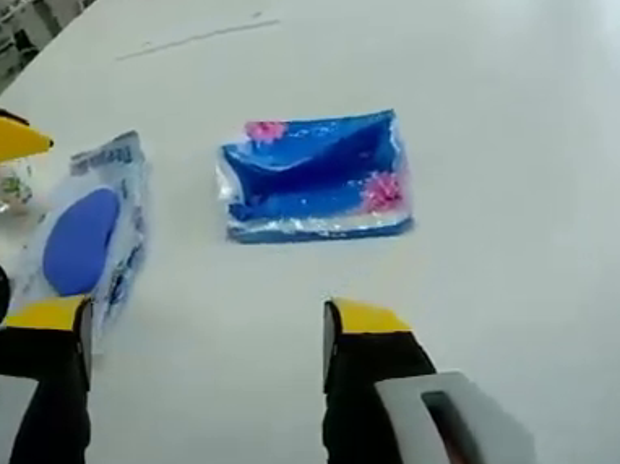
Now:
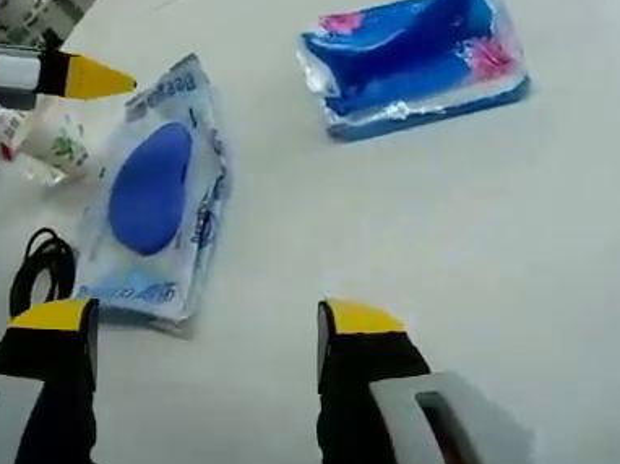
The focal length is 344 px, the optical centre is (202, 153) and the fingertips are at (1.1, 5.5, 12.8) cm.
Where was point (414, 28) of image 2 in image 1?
[321, 157]
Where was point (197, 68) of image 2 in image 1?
[135, 145]
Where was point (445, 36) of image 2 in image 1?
[351, 165]
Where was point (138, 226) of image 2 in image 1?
[65, 273]
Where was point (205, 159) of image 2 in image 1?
[126, 231]
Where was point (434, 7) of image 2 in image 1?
[342, 143]
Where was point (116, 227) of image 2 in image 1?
[46, 270]
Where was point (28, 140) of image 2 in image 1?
out of view
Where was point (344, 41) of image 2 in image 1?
[258, 157]
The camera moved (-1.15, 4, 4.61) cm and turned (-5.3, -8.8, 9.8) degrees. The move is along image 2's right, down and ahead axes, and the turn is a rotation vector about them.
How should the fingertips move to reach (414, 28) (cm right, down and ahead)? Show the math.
Same point in image 1: (321, 157)
Lens distortion: too large to triangulate
Depth: about 16.4 cm
Right of the camera: about 12.4 cm
Down from the camera: about -7.3 cm
From the fingertips = (right, down, depth) - fingertips = (12.4, -7.3, 16.4) - (1.1, 5.5, 12.8) = (11.3, -12.8, 3.6) cm
Would closing now pinch that exact spot? no
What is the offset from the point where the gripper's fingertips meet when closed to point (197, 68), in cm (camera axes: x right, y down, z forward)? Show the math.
Same point in image 1: (135, 145)
Lens distortion: small
Without the rotation = (135, 145) rotated by (5.3, 8.8, -9.8) degrees = (185, 120)
Disparity in y = 120 - 68 = 52 px
Pixels from centre = 120 - 153 = -33 px
Depth = (focal length * move down - pixels from centre * move ahead) / disparity = (344 * 4 - (-33) * 4.61) / 52 = (1376 - (-152.13)) / 52 = 1528.13 / 52 = 29.4 cm
Right of the camera: about -0.5 cm
Down from the camera: about -7.4 cm
From the fingertips = (right, down, depth) - fingertips = (-0.5, -7.4, 29.4) - (1.1, 5.5, 12.8) = (-1.6, -12.9, 16.6) cm
Would closing now pinch that exact spot? no
